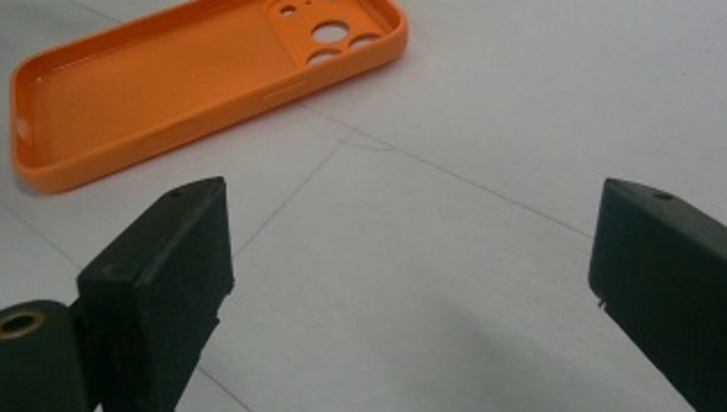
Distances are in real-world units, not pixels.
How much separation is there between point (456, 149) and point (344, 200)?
4.3cm

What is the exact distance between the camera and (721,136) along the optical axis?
0.165 metres

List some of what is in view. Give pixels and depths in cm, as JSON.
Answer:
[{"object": "case", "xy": [202, 65], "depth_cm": 20.3}]

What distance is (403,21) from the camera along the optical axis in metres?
0.193

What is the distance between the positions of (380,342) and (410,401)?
17mm

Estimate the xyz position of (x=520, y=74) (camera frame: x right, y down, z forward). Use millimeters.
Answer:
(61, -51, 190)

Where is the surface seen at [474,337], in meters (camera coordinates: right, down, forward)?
(0.029, 0.034, 0.132)

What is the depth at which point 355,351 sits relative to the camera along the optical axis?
0.433 feet

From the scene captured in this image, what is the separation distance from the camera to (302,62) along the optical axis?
0.199m

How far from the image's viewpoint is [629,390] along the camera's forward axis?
0.398 feet

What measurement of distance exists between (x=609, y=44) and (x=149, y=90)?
0.186 meters

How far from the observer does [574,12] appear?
0.211 m

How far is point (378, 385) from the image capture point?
126 mm

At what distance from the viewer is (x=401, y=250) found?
0.489 feet

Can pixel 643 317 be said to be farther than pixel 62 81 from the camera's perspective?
No

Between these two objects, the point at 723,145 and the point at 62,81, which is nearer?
the point at 723,145

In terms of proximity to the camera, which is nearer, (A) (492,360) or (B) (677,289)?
(B) (677,289)
